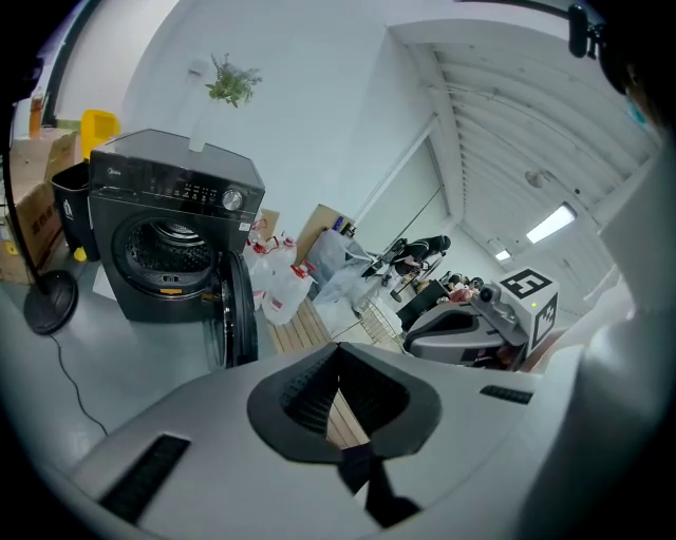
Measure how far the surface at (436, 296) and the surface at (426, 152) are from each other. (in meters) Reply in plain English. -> The surface at (436, 296) and the surface at (426, 152) are 2.292m apart.
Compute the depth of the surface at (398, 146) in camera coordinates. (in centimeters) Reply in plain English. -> The camera is separated from the surface at (398, 146) by 143.9cm.
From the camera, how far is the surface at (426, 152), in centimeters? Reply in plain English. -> The camera sees the surface at (426, 152) at a depth of 188.5cm.
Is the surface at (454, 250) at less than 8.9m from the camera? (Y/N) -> Y
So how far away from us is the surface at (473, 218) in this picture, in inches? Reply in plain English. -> The distance between the lens and the surface at (473, 218) is 146.0in.
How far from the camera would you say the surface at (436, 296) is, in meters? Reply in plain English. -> Along the camera's viewing axis, the surface at (436, 296) is 2.393m out.
